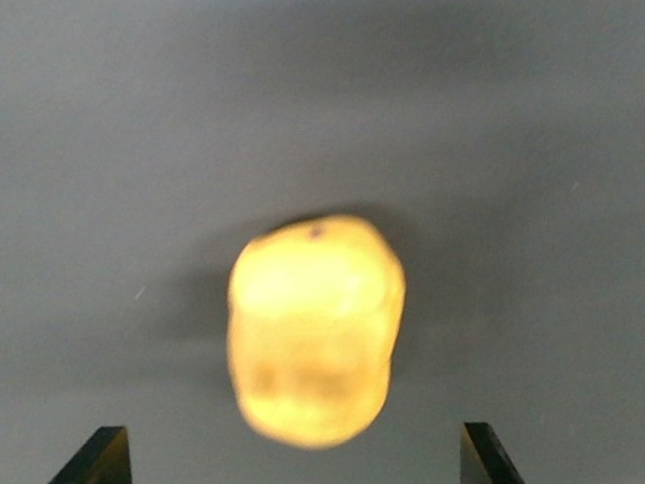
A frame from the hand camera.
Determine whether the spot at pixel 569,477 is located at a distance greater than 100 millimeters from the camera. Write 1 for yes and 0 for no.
1
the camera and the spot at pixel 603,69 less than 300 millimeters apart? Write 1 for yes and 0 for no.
1
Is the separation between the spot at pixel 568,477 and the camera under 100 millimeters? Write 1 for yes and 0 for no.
0
